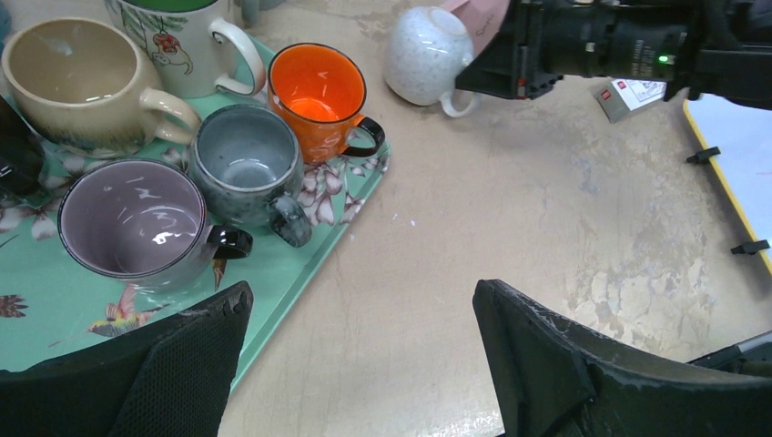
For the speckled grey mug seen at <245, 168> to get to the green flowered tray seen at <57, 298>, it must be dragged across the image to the left.
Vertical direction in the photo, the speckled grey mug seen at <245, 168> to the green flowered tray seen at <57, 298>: down.
